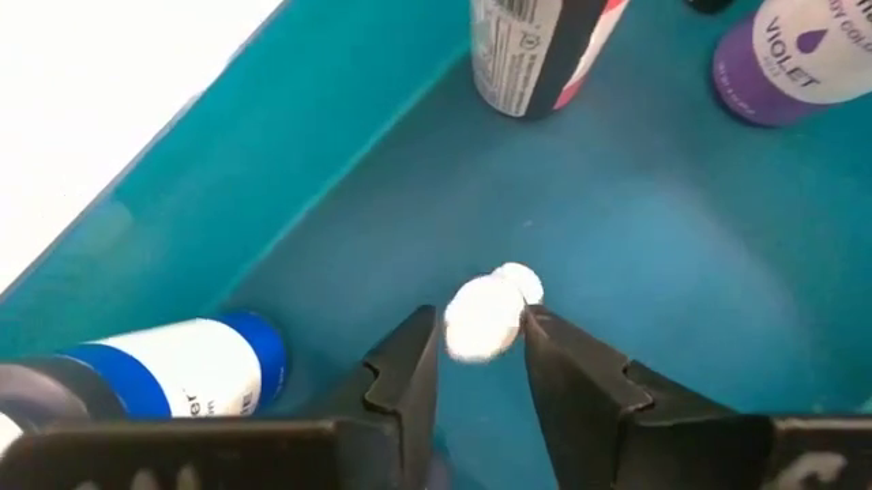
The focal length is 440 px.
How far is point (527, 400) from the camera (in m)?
0.141
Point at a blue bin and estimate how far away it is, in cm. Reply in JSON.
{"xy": [683, 217], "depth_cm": 13.8}
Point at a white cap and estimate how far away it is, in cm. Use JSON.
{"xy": [485, 306], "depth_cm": 11.0}
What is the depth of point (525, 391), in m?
0.141
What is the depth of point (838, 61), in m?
0.099
